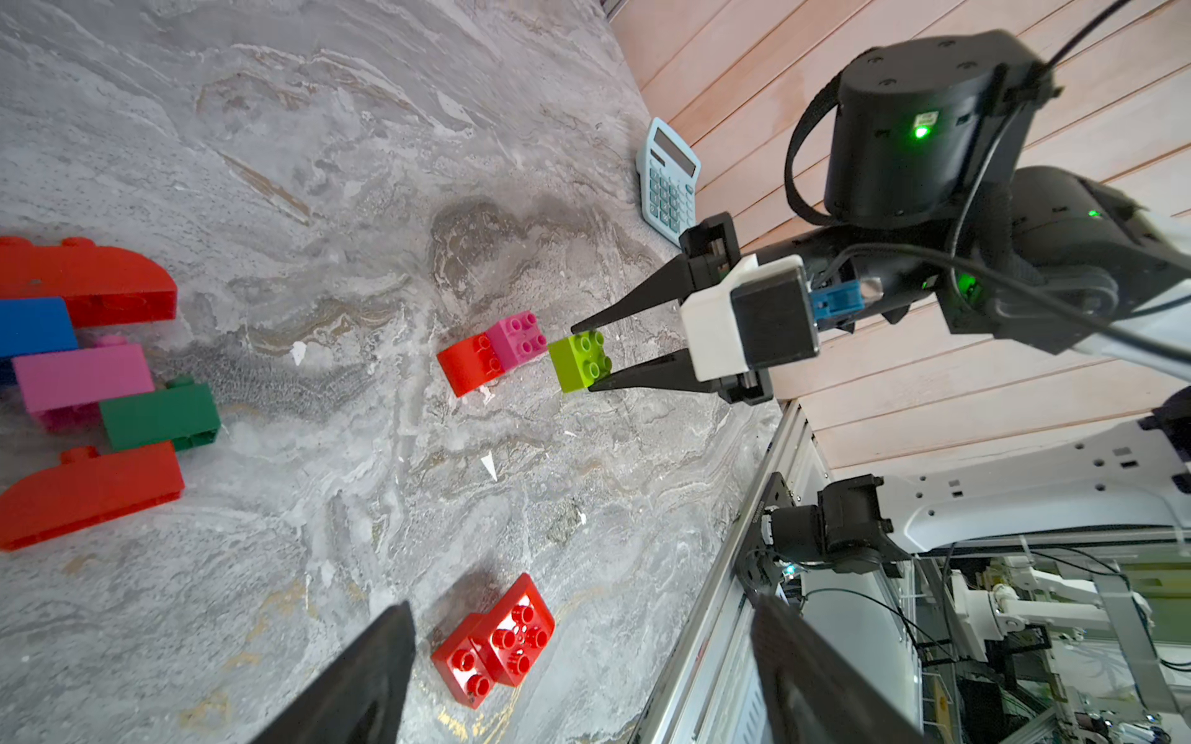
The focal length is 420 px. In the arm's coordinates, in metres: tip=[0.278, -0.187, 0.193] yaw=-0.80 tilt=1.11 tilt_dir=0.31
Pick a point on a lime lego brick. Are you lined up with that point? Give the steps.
Lime lego brick: at (580, 360)
Spot straight below the gripper: (354, 610)
Gap right in the picture ≈ 0.074 m
Gap up in the picture ≈ 0.125 m
Picture right, in the arm's axes = (cos(yaw), sin(yaw)) = (cos(-0.80), sin(-0.80)) = (0.697, -0.717)
Picture up, in the arm's axes = (-sin(yaw), cos(yaw)) = (0.717, 0.697)
Move = gap right × picture right + gap up × picture up = 0.074 × (0.697, -0.717) + 0.125 × (0.717, 0.697) = (0.141, 0.034) m
Target = tip + move = (0.278, -0.187) + (0.141, 0.034) = (0.419, -0.153) m
Length of the move = √(0.141² + 0.034²) = 0.145 m
Lined up (within 0.02 m)? 0.145 ≥ 0.02, so no
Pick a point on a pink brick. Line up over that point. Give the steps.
Pink brick: at (518, 342)
Spot straight below the gripper: (354, 610)
Gap right in the picture ≈ 0.060 m
Gap up in the picture ≈ 0.155 m
Picture right, in the arm's axes = (cos(yaw), sin(yaw)) = (cos(-0.80), sin(-0.80)) = (0.697, -0.717)
Picture up, in the arm's axes = (-sin(yaw), cos(yaw)) = (0.717, 0.697)
Move = gap right × picture right + gap up × picture up = 0.060 × (0.697, -0.717) + 0.155 × (0.717, 0.697) = (0.153, 0.065) m
Target = tip + move = (0.278, -0.187) + (0.153, 0.065) = (0.431, -0.122) m
Length of the move = √(0.153² + 0.065²) = 0.166 m
Lined up before moving (within 0.02 m)? 0.166 ≥ 0.02, so no
